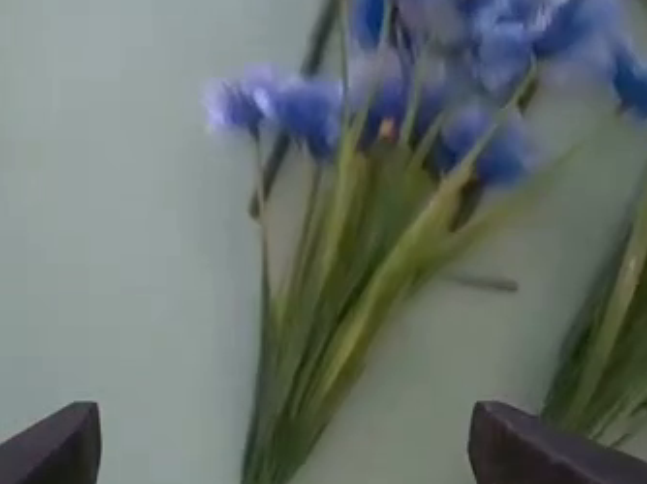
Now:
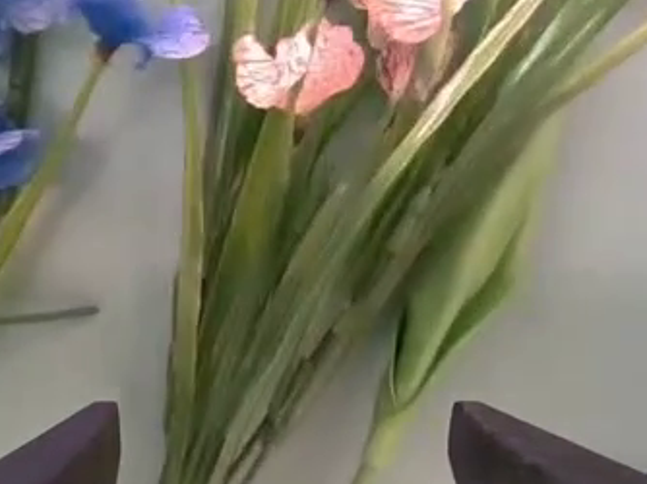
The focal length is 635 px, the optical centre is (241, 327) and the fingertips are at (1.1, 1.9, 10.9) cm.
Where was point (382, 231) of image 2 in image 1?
out of view
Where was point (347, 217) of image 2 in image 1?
out of view
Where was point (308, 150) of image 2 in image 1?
out of view
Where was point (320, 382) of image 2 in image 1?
out of view
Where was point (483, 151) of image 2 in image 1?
out of view
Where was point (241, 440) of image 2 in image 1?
[630, 403]
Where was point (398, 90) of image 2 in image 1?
out of view
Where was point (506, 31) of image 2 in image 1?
out of view
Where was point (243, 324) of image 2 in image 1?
out of view
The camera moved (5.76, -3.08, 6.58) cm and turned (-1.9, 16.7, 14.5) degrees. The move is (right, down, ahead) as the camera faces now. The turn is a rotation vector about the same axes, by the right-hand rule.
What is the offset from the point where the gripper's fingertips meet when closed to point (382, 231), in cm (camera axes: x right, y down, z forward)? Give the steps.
In image 1: out of view, so can't triangulate
Depth by eye ≈ 13.6 cm
Right of the camera = (x - centre x) × depth / focal length = (382 - 241) × 13.6 / 635 = 3.0 cm
Down from the camera = (y - centre y) × depth / focal length = (231 - 327) × 13.6 / 635 = -2.1 cm
Offset = (right, down, depth) - fingertips = (3.0, -2.1, 13.6) - (1.1, 1.9, 10.9) = (1.9, -4.0, 2.7) cm
Between the fingers? no
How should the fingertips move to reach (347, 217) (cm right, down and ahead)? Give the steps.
In image 1: out of view, so can't triangulate
Depth by eye ≈ 13.2 cm
Right of the camera = (x - centre x) × depth / focal length = (347 - 241) × 13.2 / 635 = 2.2 cm
Down from the camera = (y - centre y) × depth / focal length = (217 - 327) × 13.2 / 635 = -2.3 cm
Offset = (right, down, depth) - fingertips = (2.2, -2.3, 13.2) - (1.1, 1.9, 10.9) = (1.1, -4.2, 2.3) cm
Between the fingers? no
